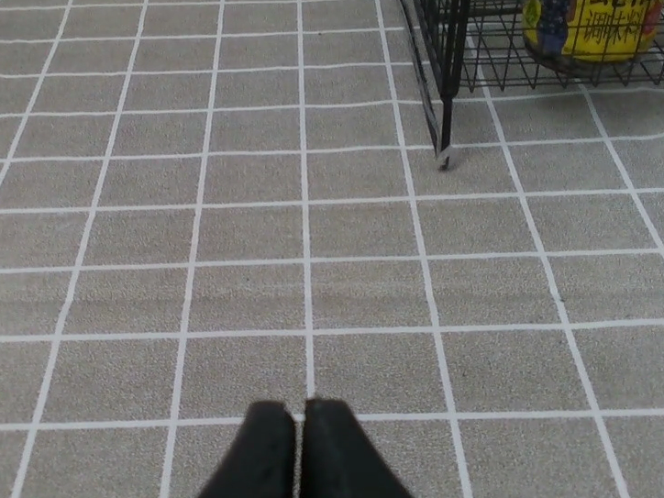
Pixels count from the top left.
Compute the depth of the surface at [415, 347] in camera coordinates. Answer: The z-distance from the camera to the surface at [415, 347] is 31.0 centimetres.
Find the distance between the surface at [630, 54] and the camera. Answer: From the lens, the surface at [630, 54] is about 36.2 centimetres away.
Estimate how far from the lens the surface at [244, 393] is. Answer: The surface at [244, 393] is at a depth of 29.3 centimetres.
Pick the farther one: the surface at [380, 343] or the surface at [44, 462]. Answer: Ranking the surface at [380, 343] and the surface at [44, 462] by depth, the farther comes out as the surface at [380, 343].
Say the depth of the surface at [507, 467]. Answer: Measured from the camera, the surface at [507, 467] is 27.1 centimetres away.
